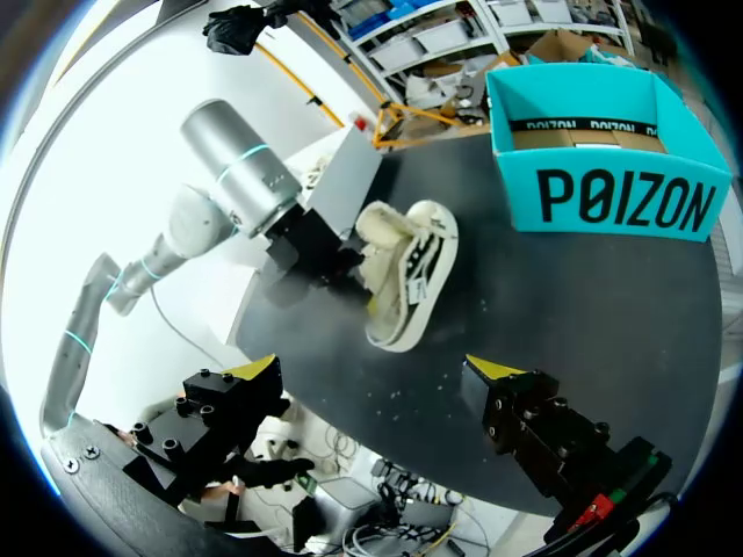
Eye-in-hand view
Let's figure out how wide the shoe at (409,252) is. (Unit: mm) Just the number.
135
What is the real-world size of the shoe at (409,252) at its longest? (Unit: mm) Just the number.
189
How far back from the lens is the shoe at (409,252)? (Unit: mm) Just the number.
333
